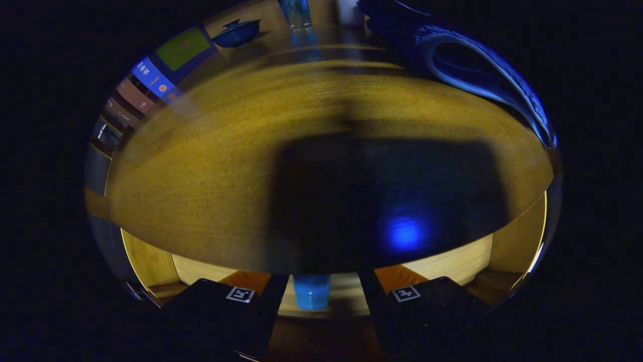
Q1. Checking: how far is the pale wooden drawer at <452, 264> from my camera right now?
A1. 14.5 centimeters

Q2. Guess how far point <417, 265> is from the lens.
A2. 14.8 centimeters

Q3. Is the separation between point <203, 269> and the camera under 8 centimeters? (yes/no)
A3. no

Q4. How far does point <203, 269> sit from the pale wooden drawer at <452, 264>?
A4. 34.6 centimeters

